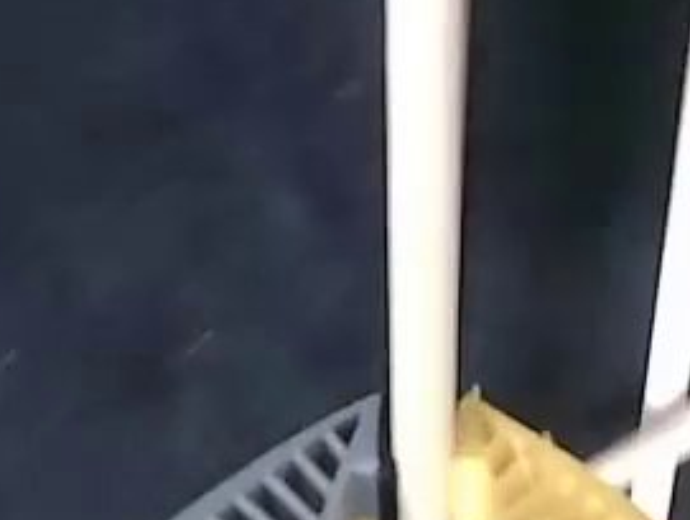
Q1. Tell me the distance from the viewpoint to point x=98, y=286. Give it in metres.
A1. 0.151 m

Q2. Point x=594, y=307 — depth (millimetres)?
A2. 145 mm

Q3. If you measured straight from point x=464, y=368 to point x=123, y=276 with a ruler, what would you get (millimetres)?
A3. 45 mm

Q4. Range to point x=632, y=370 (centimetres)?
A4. 14.9 cm

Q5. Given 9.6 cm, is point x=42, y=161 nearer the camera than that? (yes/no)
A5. no

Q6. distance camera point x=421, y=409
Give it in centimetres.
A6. 11.8 cm

